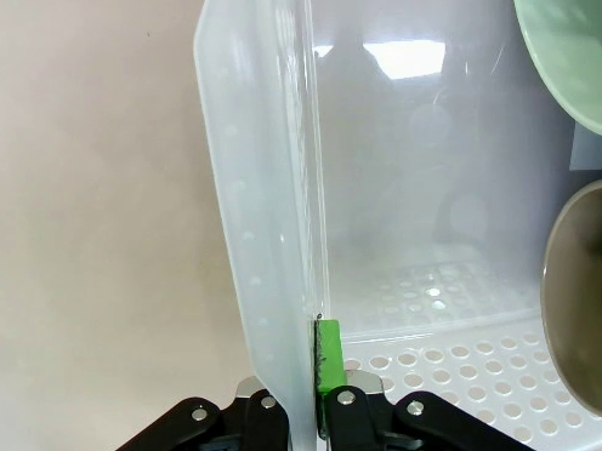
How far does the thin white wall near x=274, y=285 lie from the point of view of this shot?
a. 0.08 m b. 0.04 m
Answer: a
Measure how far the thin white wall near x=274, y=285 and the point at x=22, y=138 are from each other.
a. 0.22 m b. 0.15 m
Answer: b
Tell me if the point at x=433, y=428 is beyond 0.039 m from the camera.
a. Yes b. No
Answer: a
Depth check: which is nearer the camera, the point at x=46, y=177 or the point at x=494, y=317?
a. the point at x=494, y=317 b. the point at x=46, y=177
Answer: b
